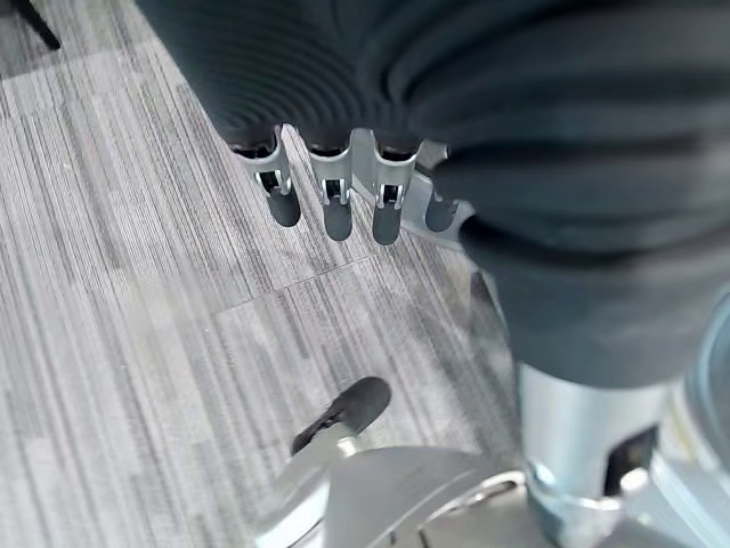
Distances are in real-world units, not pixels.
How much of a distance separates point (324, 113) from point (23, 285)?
68.7 centimetres

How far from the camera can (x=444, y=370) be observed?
58.0cm

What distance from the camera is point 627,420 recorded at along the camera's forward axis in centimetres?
6.9

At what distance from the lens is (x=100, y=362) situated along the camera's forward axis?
525mm

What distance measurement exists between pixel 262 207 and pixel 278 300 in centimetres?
16.2

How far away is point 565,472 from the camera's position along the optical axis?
0.276ft

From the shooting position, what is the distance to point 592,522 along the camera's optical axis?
89 millimetres

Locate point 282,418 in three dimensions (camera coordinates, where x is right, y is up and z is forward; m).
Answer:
(-0.137, -0.190, 0.539)

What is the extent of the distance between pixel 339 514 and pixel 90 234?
1.996 feet

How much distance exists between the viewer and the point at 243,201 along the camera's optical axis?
0.596m

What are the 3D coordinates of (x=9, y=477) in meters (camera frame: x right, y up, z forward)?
(-0.496, -0.253, 0.477)

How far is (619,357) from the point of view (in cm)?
6.0

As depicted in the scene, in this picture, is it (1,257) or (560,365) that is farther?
(1,257)

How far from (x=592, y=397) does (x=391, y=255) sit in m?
0.547

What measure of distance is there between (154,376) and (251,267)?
8.39 inches

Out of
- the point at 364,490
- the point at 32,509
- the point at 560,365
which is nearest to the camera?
the point at 560,365

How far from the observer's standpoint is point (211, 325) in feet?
1.817

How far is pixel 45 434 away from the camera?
19.50 inches

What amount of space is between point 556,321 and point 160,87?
2.528 ft

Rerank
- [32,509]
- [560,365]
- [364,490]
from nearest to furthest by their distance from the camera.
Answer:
[560,365], [364,490], [32,509]

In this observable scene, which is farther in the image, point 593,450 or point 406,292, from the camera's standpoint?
point 406,292

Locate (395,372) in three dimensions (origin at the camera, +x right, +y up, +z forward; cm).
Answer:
(3.6, -12.8, 57.1)

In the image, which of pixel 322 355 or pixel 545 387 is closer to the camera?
pixel 545 387
